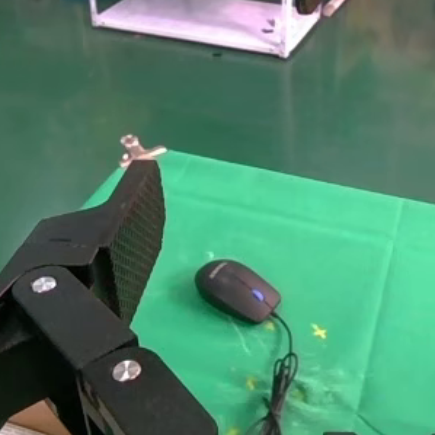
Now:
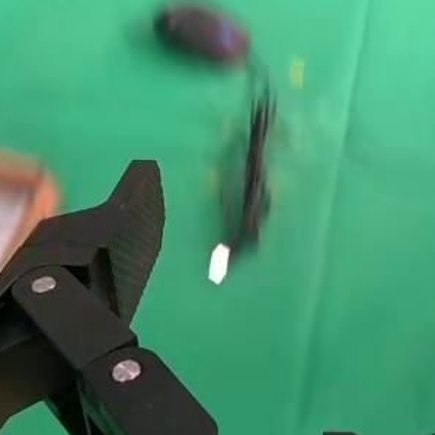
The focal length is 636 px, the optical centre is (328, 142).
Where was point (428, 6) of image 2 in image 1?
out of view
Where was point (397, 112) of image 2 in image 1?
[412, 379]
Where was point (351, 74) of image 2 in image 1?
[371, 339]
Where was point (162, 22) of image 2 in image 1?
[206, 280]
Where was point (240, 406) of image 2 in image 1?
out of view
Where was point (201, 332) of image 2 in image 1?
out of view
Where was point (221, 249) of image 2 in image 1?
out of view
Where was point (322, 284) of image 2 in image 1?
out of view
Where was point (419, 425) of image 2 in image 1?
out of view
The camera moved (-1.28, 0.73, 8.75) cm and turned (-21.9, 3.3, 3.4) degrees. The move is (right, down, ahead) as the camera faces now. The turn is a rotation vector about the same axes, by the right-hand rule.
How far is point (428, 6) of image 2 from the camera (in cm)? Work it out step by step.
Same point in image 1: out of view, so can't triangulate
Depth by eye ≈ 71.2 cm
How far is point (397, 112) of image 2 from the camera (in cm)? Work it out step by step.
Same point in image 1: (412, 379)
Lens distortion: small
Without the rotation = (412, 379) rotated by (21.9, -3.3, -3.4) degrees = (377, 121)
Shift in x = 377 - 397 = -20 px
Pixels from centre = 377 - 328 = 49 px
Depth = (focal length · move right - pixels from centre · move ahead) / shift = (636 · (-1.28) - 49 · 8.75) / (-20) = (-814.08 - 428.75) / (-20) = -1242.83 / (-20) = 62.1 cm
